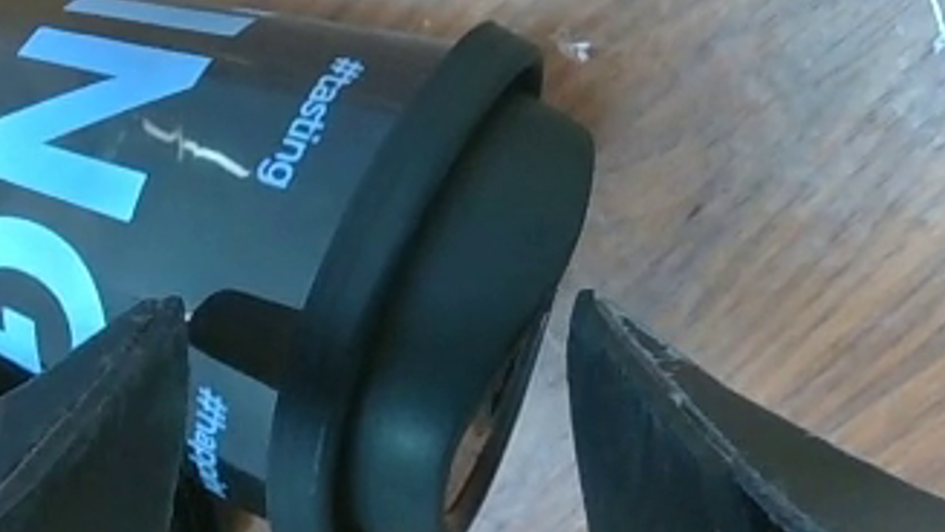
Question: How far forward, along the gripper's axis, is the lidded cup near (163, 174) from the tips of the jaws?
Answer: 0.022 m

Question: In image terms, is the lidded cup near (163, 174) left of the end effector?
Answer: yes

